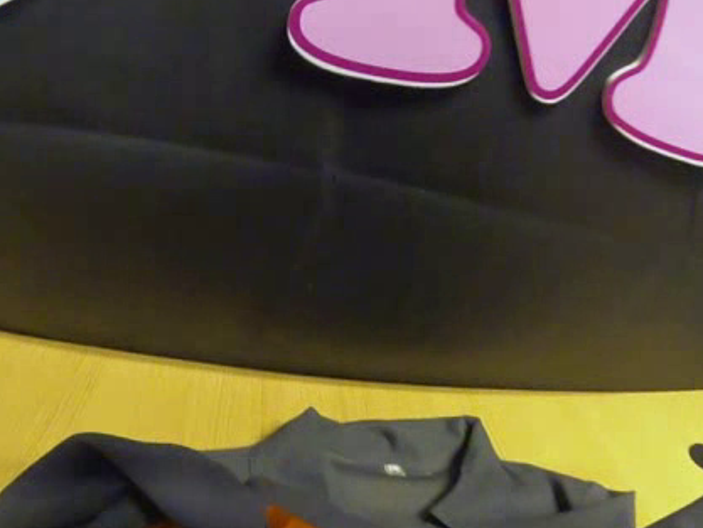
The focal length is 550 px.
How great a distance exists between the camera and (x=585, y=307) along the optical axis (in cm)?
45.1

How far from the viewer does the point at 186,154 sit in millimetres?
319

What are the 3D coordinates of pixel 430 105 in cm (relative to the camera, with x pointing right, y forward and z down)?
(5.2, 31.6, -10.8)

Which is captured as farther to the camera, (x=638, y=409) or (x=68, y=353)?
(x=638, y=409)

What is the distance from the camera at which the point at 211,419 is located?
1.389ft

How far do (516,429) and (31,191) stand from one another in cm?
48.3

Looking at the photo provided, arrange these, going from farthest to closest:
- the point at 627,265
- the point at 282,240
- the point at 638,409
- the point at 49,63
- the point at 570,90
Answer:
1. the point at 638,409
2. the point at 627,265
3. the point at 282,240
4. the point at 570,90
5. the point at 49,63

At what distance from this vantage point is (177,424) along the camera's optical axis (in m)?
0.408

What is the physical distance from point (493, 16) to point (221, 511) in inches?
12.20

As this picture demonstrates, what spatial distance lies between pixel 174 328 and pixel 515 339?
0.302 metres

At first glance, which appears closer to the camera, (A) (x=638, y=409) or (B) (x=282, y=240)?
(B) (x=282, y=240)

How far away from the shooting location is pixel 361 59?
292 millimetres

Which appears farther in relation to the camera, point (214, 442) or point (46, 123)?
point (214, 442)

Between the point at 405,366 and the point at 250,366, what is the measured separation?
0.143m

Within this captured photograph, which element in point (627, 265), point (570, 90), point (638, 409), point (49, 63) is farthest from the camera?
point (638, 409)

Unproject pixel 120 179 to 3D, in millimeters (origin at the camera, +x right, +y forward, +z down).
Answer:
(-148, 323, -64)

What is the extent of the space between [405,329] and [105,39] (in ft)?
1.102

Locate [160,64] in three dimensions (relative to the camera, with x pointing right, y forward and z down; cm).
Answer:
(-10.5, 27.8, -13.2)

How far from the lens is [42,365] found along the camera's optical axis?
426 mm

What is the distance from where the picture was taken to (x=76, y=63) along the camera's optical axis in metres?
0.267

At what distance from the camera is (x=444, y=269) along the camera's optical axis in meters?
0.404

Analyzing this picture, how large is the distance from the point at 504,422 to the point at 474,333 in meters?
0.121

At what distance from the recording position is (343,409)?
473 mm
